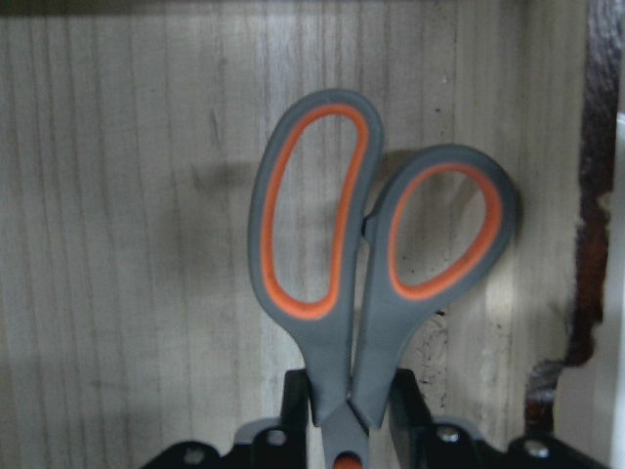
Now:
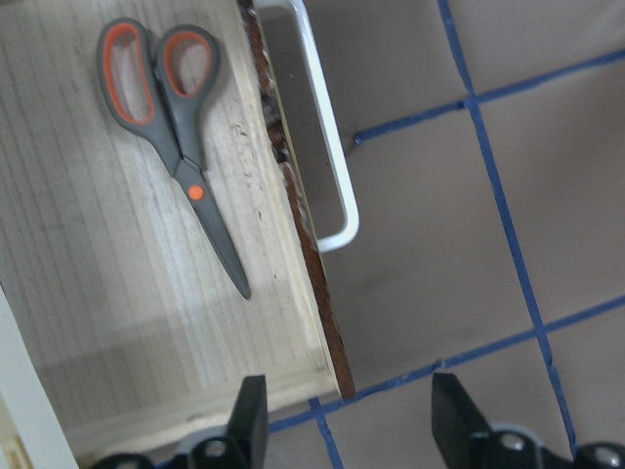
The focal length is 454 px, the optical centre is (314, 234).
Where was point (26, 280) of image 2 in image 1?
[57, 450]
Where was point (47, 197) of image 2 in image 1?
[113, 342]
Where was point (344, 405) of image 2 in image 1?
out of view
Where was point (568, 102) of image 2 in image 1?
out of view
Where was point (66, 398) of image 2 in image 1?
out of view
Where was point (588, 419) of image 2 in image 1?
out of view
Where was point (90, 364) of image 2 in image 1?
out of view
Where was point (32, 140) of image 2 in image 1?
[112, 250]
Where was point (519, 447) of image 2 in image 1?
on the gripper
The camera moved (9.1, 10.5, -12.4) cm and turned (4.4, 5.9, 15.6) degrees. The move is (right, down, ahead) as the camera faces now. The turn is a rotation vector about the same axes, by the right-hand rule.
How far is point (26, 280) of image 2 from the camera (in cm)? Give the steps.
In image 1: (57, 450)
Lens distortion: small
Corrected for the turn = (57, 450) rotated by (-4.4, -5.9, -15.6) degrees = (60, 585)
Parallax in y = 585 - 280 = 305 px
Pixels from centre = 585 - 234 = 351 px
Depth = (focal length * move down - pixels from centre * move ahead) / parallax = (454 * 10.5 - 351 * (-12.4)) / 305 = (4767 - (-4352.4)) / 305 = 9119.4 / 305 = 29.9 cm
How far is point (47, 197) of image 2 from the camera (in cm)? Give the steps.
In image 1: (113, 342)
Lens distortion: small
Corrected for the turn = (113, 342) rotated by (-4.4, -5.9, -15.6) degrees = (94, 447)
Parallax in y = 447 - 197 = 250 px
Pixels from centre = 447 - 234 = 213 px
Depth = (focal length * move down - pixels from centre * move ahead) / parallax = (454 * 10.5 - 213 * (-12.4)) / 250 = (4767 - (-2641.2)) / 250 = 7408.2 / 250 = 29.6 cm
